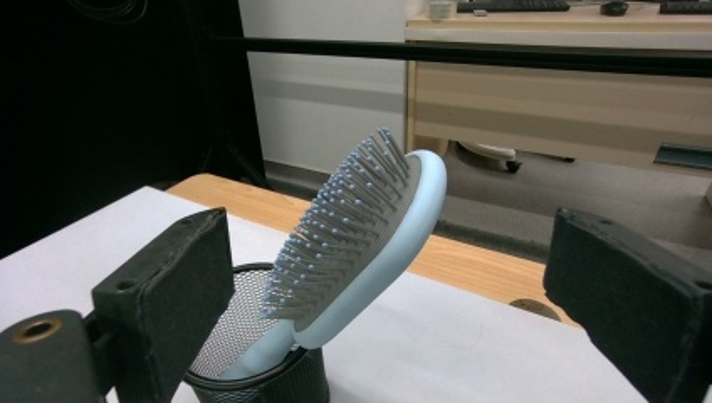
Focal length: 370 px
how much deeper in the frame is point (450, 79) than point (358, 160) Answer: That's about 1.111m.
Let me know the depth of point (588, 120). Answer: Depth: 1.130m.
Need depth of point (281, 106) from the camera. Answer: It's 1.633m away.
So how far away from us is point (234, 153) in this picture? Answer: It's about 1.481m away.
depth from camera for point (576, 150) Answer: Estimated at 1.199m.
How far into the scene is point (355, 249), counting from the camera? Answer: It's 0.145m away.
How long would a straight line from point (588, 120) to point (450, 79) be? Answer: roughly 0.450m
